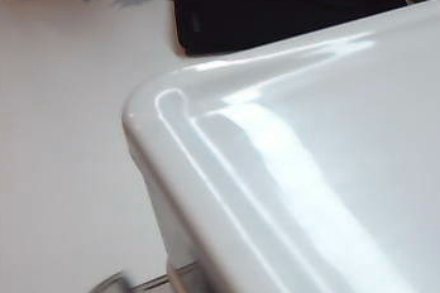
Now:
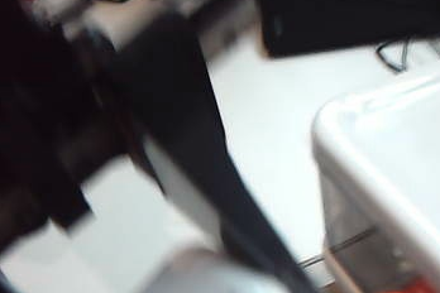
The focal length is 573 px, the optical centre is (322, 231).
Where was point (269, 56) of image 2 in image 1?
[186, 53]
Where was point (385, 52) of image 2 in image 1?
hidden
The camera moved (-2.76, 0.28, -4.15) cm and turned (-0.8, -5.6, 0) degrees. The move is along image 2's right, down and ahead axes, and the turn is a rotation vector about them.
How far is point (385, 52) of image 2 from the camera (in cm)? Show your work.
Match in image 1: hidden, so can't triangulate
Estimated depth ≈ 71.4 cm
